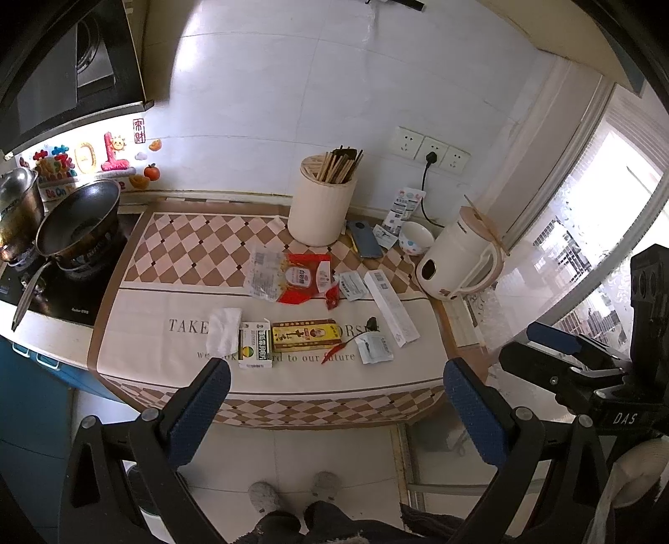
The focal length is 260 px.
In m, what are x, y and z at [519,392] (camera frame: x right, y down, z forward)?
(0.557, 0.329, 0.563)

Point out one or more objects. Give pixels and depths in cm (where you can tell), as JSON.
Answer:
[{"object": "clear wrapper", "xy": [264, 276]}, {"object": "red chili", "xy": [330, 354], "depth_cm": 52.6}, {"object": "small white packet", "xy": [374, 350], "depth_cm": 54.1}, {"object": "long white box", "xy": [391, 308], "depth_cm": 60.2}, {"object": "crumpled tissue", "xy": [225, 335], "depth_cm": 47.5}, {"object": "red wrapper", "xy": [303, 278], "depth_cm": 63.3}]

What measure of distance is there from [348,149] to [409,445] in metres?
1.335

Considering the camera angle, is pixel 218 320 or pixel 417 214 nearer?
pixel 218 320

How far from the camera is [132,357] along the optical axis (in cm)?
39.3

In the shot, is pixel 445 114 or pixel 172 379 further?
pixel 445 114

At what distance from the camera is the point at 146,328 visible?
0.441 meters

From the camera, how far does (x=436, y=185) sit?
29.80 inches

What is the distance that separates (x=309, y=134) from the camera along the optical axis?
599mm

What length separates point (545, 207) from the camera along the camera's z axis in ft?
1.680

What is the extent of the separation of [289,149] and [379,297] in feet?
1.553

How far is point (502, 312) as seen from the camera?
2.269 feet

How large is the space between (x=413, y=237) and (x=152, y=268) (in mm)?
788

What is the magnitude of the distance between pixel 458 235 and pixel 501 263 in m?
0.130

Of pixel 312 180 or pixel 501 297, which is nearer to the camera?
pixel 312 180

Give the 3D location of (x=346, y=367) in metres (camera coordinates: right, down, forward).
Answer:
(0.024, 0.178, 0.519)

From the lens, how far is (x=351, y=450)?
1.068 m

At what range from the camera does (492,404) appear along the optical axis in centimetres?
7.0
